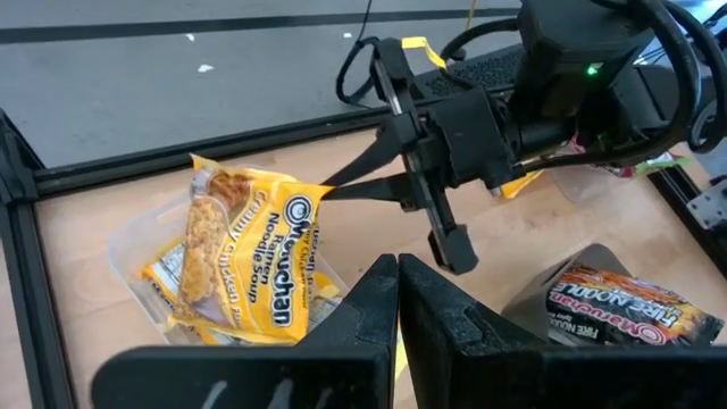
**Question:** how far apart the yellow Maruchan packet near (256, 256) and the spot at pixel (173, 61)
Roughly is fine.
**Answer:** Around 146 cm

**Question:** Find the distance between the yellow Maruchan packet near (256, 256) and the camera. Roughly is fine.
**Answer:** Around 28 cm

**Question:** Is the spot at pixel (683, 292) at a shallower depth than the spot at pixel (574, 69)? Answer yes or no.
**Answer:** No

**Question:** The spot at pixel (470, 158) — depth? Roughly is fine.
**Answer:** Around 23 cm

**Question:** Give me the depth of the spot at pixel (641, 149). Roughly is fine.
**Answer:** Around 25 cm

**Question:** Would you say the spot at pixel (173, 61) or the spot at pixel (398, 66) is farther from the camera?
**Answer:** The spot at pixel (173, 61)

**Question:** From this vantage point, how far off is the spot at pixel (35, 366)? Roughly is fine.
**Answer:** Around 27 cm

**Question:** What's the distance between the spot at pixel (35, 366) and the spot at pixel (470, 158)? Roughly is fine.
**Answer:** Around 34 cm

